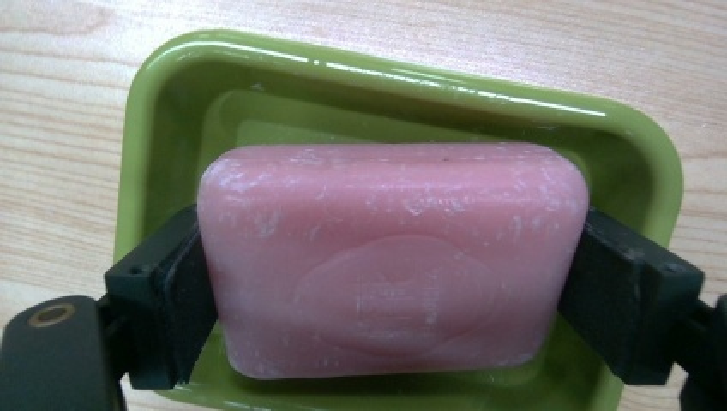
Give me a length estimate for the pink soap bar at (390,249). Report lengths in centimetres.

approximately 7.2cm

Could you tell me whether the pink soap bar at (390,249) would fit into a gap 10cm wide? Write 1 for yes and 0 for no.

1

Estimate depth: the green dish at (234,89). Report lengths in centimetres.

approximately 10.0cm

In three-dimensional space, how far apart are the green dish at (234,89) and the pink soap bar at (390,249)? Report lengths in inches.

approximately 2.5in

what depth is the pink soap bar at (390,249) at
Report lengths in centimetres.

approximately 6.9cm

